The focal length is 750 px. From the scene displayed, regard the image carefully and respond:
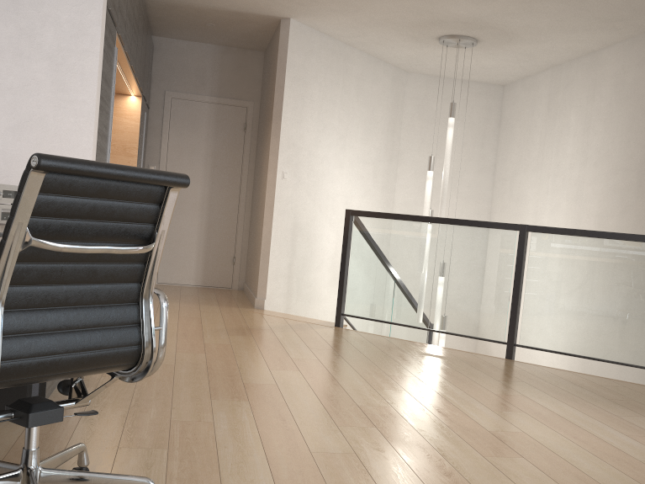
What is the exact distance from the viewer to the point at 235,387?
384cm

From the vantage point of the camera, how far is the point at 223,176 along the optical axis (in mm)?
8474

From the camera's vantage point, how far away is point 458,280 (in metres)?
5.72

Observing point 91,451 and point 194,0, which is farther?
point 194,0

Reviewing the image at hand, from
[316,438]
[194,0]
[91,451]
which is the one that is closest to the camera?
[91,451]

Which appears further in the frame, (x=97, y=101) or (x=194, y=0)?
(x=194, y=0)

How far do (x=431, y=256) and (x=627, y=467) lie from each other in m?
2.98

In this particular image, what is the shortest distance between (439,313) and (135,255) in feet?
13.3

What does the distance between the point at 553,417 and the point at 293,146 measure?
409 cm

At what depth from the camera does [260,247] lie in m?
7.15

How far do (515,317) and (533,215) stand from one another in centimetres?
275

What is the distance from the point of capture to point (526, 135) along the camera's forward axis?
8.27 metres

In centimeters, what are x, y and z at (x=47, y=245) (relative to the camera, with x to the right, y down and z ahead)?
(-63, 1, 174)

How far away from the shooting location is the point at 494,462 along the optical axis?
2.94 metres

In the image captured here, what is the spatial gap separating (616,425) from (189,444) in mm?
2196

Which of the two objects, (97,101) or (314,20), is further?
(314,20)

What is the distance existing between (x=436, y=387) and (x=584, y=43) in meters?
4.00

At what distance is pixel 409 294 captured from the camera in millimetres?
5961

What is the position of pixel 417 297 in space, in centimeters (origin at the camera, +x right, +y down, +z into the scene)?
(76, 44, 592)

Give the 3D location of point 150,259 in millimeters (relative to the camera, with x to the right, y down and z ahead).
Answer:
(-469, 49, 2058)

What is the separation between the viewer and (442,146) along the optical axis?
8.91 metres

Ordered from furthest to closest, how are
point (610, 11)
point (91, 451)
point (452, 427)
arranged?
point (610, 11), point (452, 427), point (91, 451)

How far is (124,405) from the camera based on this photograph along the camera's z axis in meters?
3.33
